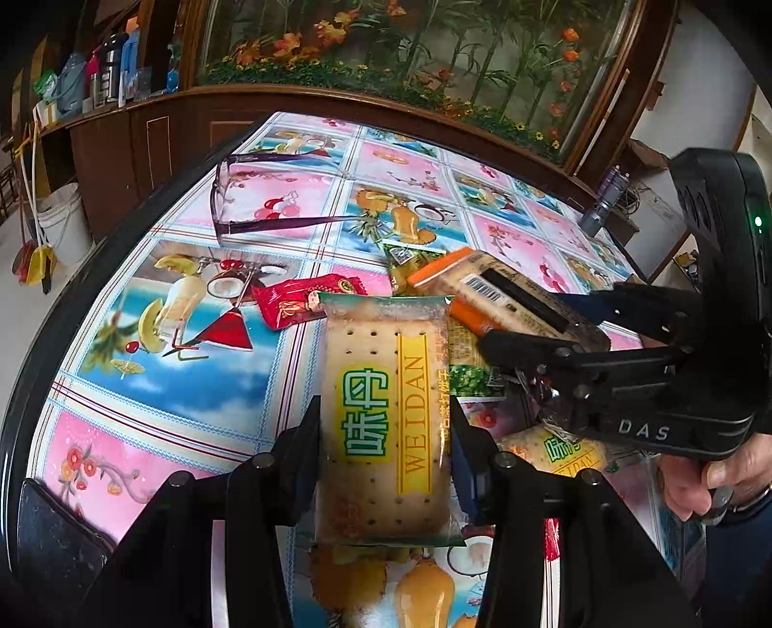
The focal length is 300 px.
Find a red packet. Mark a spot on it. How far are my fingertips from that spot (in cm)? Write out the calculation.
Where the fingertips would meet: pixel (384, 402), depth ≈ 13.1 cm
Red packet: pixel (290, 302), depth ≈ 15.7 cm
Forward = object depth − fingertip depth = 15.7 − 13.1 = 2.6 cm
Right of the fingertips ≈ -5.1 cm
Down from the fingertips ≈ -4.7 cm
Total distance = √(forward² + right² + down²) = √(2.6² + (-5.1)² + (-4.7)²) = 7.4 cm
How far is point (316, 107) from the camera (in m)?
0.89
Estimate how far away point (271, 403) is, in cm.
13.5
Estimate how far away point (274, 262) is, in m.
0.20
